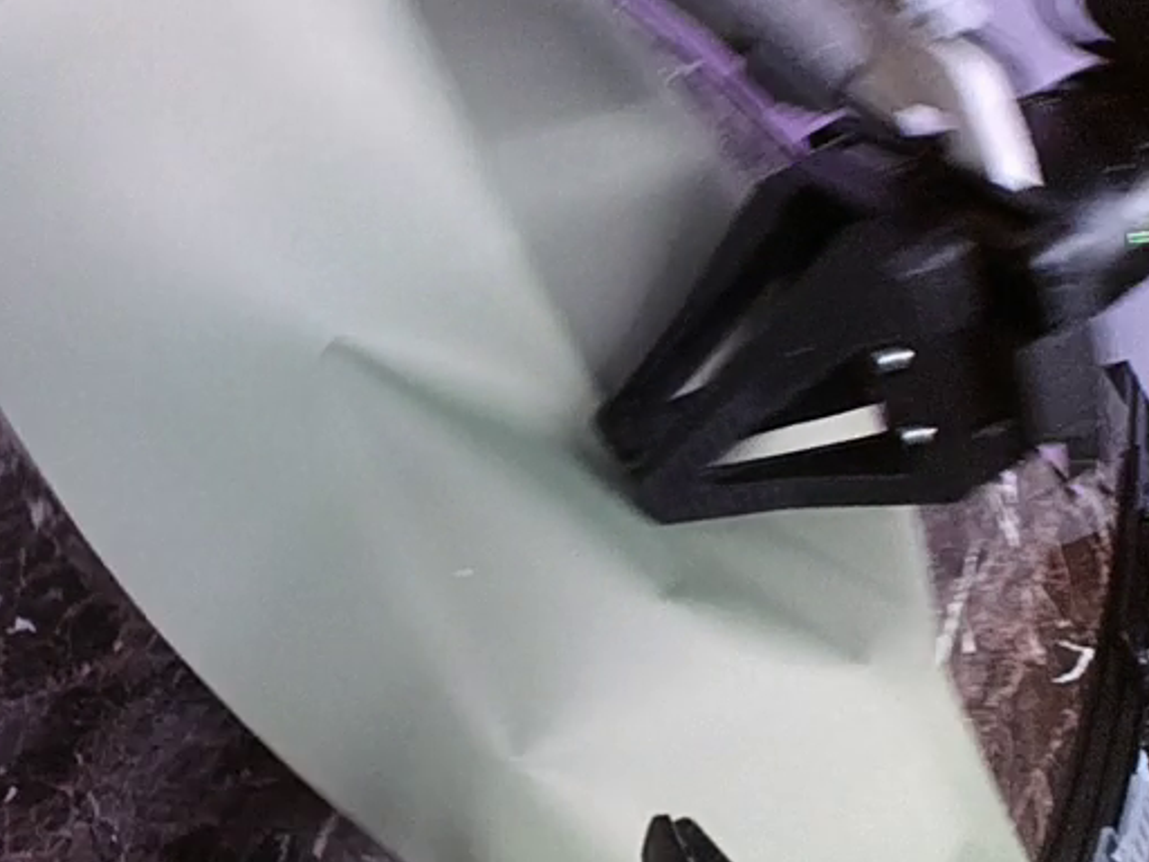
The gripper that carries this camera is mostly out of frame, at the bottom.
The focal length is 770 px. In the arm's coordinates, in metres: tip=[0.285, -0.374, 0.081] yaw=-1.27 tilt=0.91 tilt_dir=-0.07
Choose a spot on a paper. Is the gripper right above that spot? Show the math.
Paper: pixel (155, 315)
Where the gripper would land: (359, 828)
Gap right in the picture ≈ -0.052 m
Gap up in the picture ≈ 0.098 m
Picture right, in the arm's axes = (cos(yaw), sin(yaw)) = (cos(-1.27), sin(-1.27)) = (0.296, -0.955)
Picture up, in the arm's axes = (-sin(yaw), cos(yaw)) = (0.955, 0.296)
Move = gap right * picture right + gap up * picture up = -0.052 * (0.296, -0.955) + 0.098 * (0.955, 0.296) = (0.078, 0.079) m
Target = tip + move = (0.285, -0.374) + (0.078, 0.079) = (0.363, -0.295) m
Distance to move = sqrt(0.078^2 + 0.079^2) = 0.111 m
Lined up (within 0.02 m)? 0.111 >= 0.02, so no
